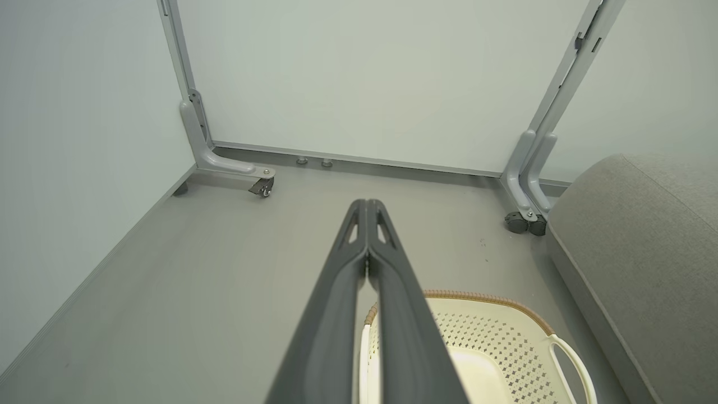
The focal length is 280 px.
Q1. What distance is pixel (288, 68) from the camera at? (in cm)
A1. It's 72.0 cm away.

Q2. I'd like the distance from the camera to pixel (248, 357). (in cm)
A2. Maybe 49.1 cm.

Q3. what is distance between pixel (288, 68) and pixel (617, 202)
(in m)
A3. approx 0.785 m

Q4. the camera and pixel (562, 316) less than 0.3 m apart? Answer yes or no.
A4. No

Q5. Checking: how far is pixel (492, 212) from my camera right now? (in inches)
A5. I'd estimate 33.9 in.

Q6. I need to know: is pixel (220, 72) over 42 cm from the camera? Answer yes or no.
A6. Yes

